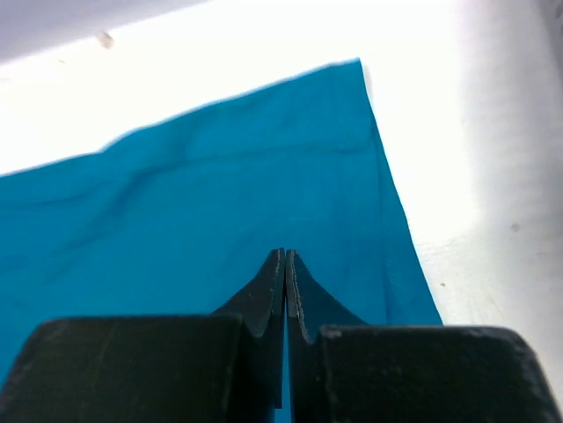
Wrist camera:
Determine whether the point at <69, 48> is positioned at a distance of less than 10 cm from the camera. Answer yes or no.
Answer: no
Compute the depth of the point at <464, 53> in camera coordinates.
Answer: 21.5 cm
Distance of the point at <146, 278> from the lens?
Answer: 22.3 cm
